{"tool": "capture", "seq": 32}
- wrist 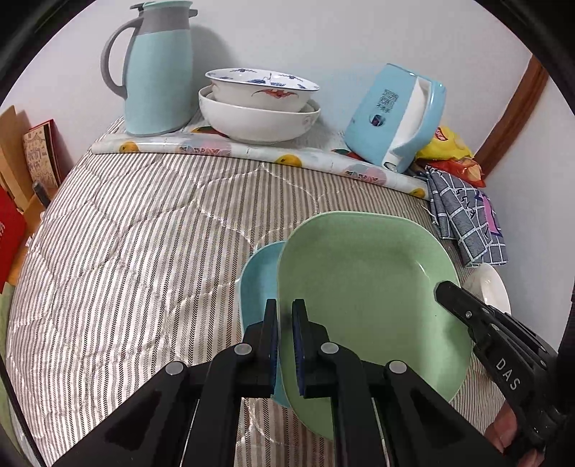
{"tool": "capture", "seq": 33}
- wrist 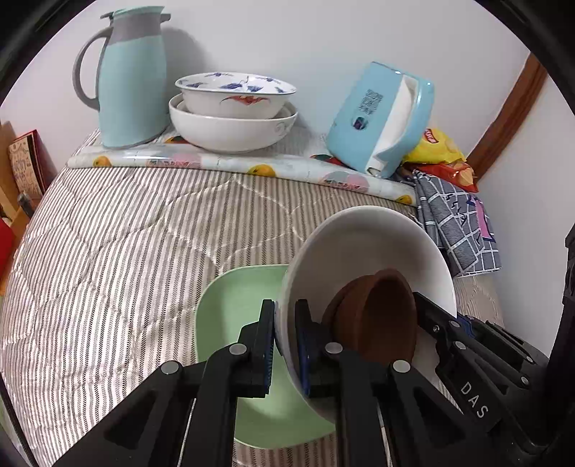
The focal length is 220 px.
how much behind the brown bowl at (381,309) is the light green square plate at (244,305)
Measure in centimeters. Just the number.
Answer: 5.5
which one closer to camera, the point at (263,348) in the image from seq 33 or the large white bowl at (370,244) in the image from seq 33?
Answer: point at (263,348) in the image from seq 33
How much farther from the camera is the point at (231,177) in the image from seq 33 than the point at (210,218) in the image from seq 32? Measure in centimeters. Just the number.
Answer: 5.0
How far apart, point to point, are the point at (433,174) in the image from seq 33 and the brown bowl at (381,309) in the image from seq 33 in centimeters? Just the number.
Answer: 41.7
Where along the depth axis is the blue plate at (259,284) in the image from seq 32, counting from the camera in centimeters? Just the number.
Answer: 18.5
